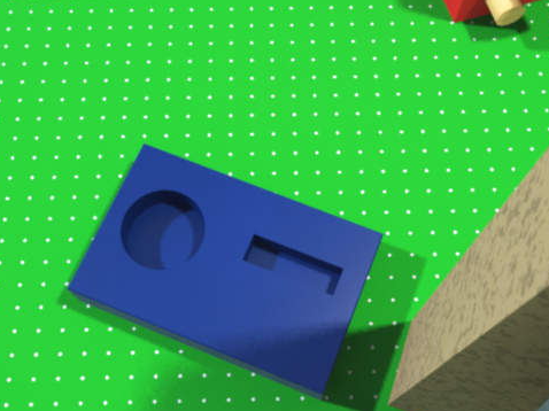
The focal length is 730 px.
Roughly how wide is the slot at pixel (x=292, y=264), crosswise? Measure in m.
0.010

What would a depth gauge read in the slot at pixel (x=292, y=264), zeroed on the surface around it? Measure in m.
0.009

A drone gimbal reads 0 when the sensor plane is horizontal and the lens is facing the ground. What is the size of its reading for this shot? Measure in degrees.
21

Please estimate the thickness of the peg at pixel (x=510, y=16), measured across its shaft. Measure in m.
0.012

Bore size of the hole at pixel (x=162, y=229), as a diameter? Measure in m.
0.029

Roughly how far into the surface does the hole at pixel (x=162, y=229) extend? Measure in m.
0.012

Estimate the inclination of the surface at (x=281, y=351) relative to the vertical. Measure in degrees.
90

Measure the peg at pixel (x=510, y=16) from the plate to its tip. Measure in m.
0.013

